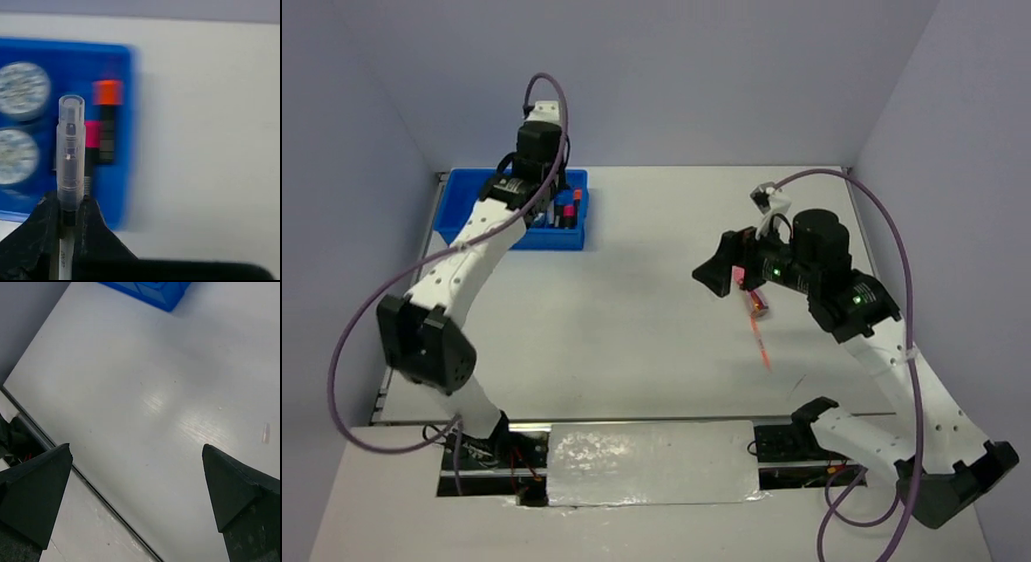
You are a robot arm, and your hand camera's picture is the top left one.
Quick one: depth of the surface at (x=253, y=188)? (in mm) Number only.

419

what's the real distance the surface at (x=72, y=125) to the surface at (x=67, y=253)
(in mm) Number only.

41

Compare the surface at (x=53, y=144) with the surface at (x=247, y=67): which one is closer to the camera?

surface at (x=53, y=144)

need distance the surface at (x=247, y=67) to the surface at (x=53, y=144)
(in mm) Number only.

259

